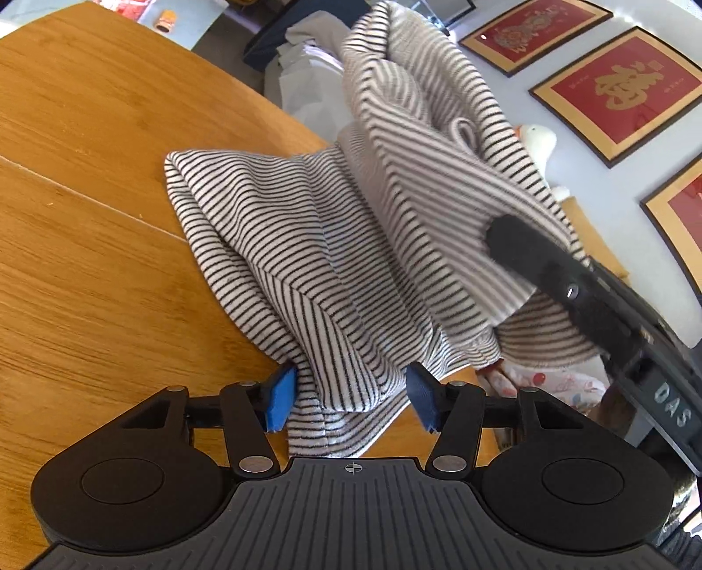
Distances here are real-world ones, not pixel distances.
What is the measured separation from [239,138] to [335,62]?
1.61 m

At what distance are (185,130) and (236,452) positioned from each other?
223mm

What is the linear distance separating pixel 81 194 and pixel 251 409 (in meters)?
0.13

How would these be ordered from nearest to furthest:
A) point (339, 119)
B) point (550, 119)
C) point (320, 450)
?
point (320, 450)
point (339, 119)
point (550, 119)

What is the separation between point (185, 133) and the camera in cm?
19.5

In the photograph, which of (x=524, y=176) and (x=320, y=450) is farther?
(x=320, y=450)

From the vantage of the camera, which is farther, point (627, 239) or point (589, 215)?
point (589, 215)

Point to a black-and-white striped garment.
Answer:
[307,246]

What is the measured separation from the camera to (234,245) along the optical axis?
0.508ft

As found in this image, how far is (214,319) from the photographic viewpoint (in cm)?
14.9

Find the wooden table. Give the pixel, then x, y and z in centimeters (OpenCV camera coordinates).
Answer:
(88, 197), at (-12.7, -4.5, 11.6)

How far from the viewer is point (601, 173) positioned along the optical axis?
1.07 metres

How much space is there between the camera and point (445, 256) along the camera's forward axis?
0.13 metres

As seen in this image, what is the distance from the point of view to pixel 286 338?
0.499ft

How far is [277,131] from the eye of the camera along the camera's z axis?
12.22 inches

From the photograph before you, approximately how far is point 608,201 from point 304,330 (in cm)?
146.1

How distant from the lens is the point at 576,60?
1188 mm

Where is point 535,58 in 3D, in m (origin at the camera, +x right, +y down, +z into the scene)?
(1.112, -1.409, 1.391)

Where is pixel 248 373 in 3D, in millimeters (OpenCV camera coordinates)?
(-49, 40, 149)
